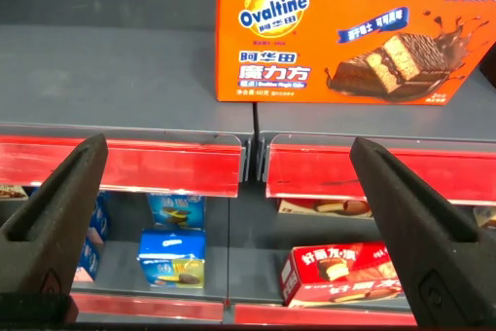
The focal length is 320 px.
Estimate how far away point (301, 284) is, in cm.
45.7
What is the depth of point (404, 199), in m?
0.09
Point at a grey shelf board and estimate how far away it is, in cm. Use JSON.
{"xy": [477, 118], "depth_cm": 23.6}
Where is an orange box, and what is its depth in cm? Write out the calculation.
Location: (369, 42)
Edges: (217, 42), (493, 42)
Span in the image = 493 - 217 = 276 px
True span ≈ 17.8 cm
Distance = focal length · true span / span in the image = 320 · 17.8 / 276 = 20.6 cm
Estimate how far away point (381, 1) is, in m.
0.19
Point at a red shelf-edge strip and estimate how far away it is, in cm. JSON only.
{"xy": [250, 314], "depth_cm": 55.1}
